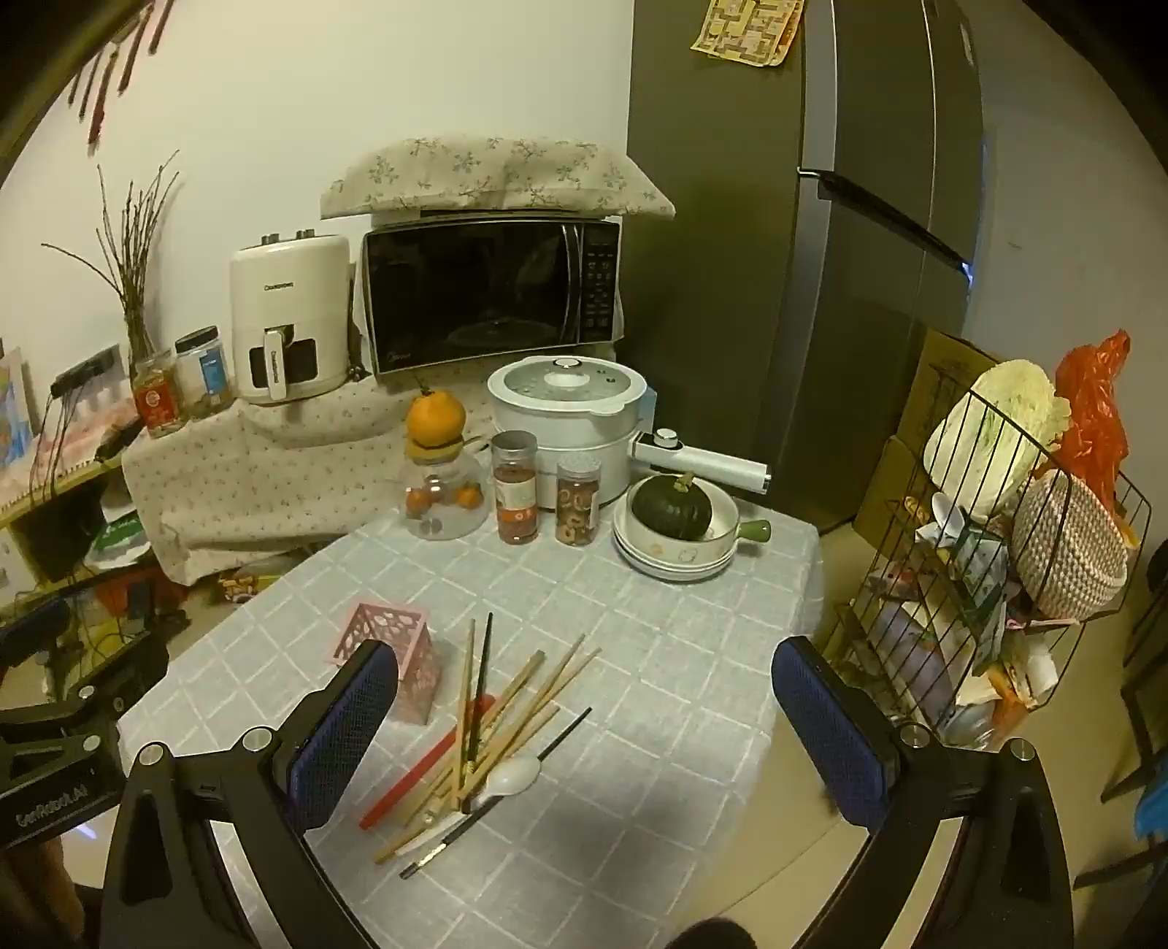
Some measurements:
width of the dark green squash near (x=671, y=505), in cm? approximately 10.0 cm
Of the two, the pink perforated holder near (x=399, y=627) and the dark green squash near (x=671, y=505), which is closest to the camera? the pink perforated holder
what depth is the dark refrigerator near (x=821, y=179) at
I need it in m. approximately 0.488 m
